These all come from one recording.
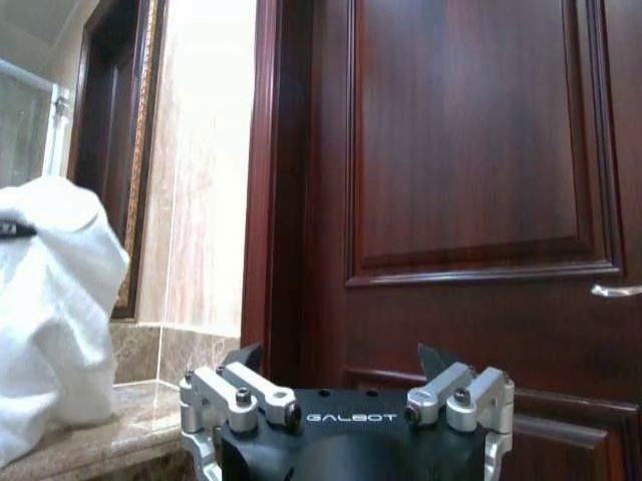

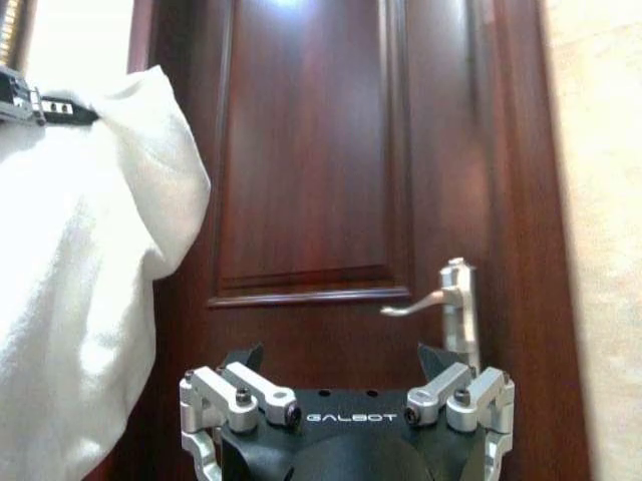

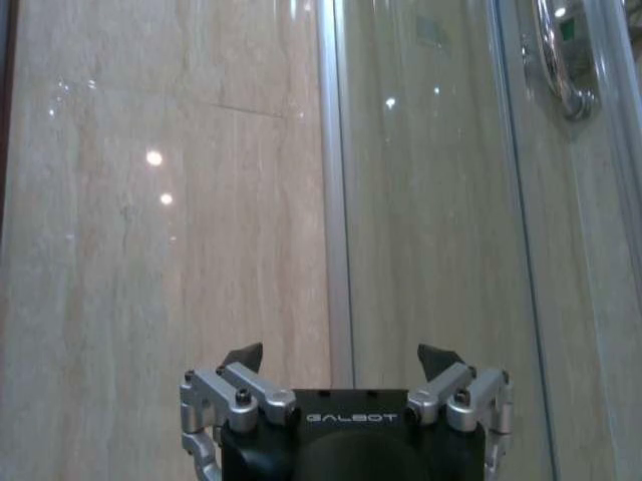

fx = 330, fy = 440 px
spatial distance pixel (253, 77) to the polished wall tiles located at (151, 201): 10.3 inches
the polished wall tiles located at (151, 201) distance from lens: 21.2 inches
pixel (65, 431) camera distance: 18.0 inches
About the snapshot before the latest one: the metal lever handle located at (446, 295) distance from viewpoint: 18.3 inches
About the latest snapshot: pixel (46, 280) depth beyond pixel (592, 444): 7.9 inches
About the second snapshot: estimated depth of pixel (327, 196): 24.2 inches
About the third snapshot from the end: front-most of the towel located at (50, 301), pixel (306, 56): the towel located at (50, 301)
